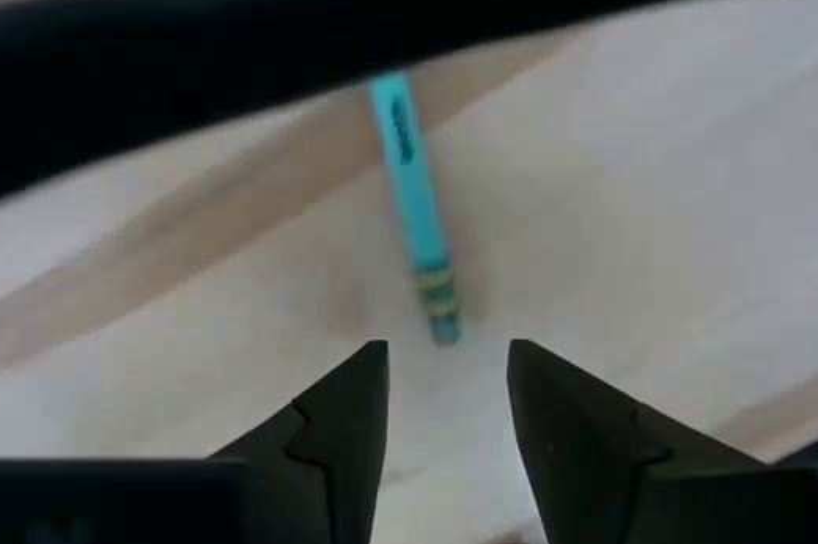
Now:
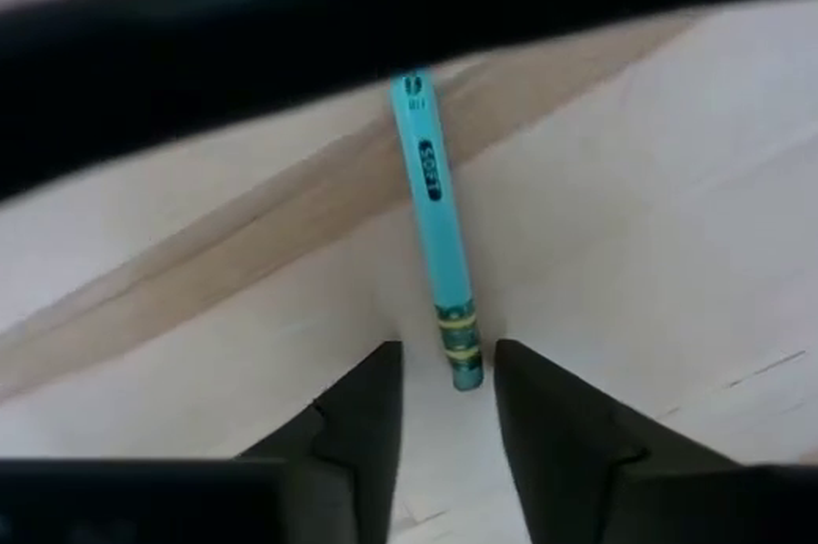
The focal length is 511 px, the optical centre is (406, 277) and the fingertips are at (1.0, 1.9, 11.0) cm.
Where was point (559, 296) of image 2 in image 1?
[532, 253]
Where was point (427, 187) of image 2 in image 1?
[399, 151]
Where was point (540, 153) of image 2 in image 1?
[506, 118]
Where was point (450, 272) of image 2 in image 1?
[425, 231]
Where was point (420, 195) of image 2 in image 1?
[393, 159]
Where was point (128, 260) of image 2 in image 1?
[110, 232]
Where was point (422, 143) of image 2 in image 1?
[394, 108]
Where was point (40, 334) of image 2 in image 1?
[29, 305]
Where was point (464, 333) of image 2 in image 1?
[442, 290]
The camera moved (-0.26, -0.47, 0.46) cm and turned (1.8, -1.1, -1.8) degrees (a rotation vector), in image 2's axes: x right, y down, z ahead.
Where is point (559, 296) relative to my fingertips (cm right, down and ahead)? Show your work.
Match in image 1: (532, 253)
Lens distortion: small
Corrected for the turn = (532, 253) rotated by (-1.8, 1.1, 1.8) degrees = (543, 273)
Disparity in y = 273 - 296 = -23 px
Pixels from centre = 273 - 277 = -4 px
Depth = (focal length * move down - pixels from centre * move ahead) / disparity = (511 * (-0.47) - (-4) * 0.46) / (-23) = (-240.17 - (-1.84)) / (-23) = -238.33 / (-23) = 10.4 cm
Right of the camera = (x - centre x) * depth / focal length = (559 - 406) * 10.4 / 511 = 3.1 cm
Down from the camera = (y - centre y) * depth / focal length = (296 - 277) * 10.4 / 511 = 0.4 cm
Offset = (right, down, depth) - fingertips = (3.1, 0.4, 10.4) - (1.0, 1.9, 11.0) = (2.1, -1.5, -0.6) cm
Would closing now pinch that exact spot? maybe
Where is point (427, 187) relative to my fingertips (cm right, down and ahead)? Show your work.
Match in image 1: (399, 151)
Lens distortion: small
Corrected for the turn = (399, 151) rotated by (-1.8, 1.1, 1.8) degrees = (413, 168)
Disparity in y = 168 - 187 = -19 px
Pixels from centre = 168 - 277 = -109 px
Depth = (focal length * move down - pixels from centre * move ahead) / disparity = (511 * (-0.47) - (-109) * 0.46) / (-19) = (-240.17 - (-50.14)) / (-19) = -190.03 / (-19) = 10.0 cm
Right of the camera = (x - centre x) * depth / focal length = (427 - 406) * 10.0 / 511 = 0.4 cm
Down from the camera = (y - centre y) * depth / focal length = (187 - 277) * 10.0 / 511 = -1.8 cm
Offset = (right, down, depth) - fingertips = (0.4, -1.8, 10.0) - (1.0, 1.9, 11.0) = (-0.6, -3.7, -1.0) cm
Would closing now pinch that exact spot? no
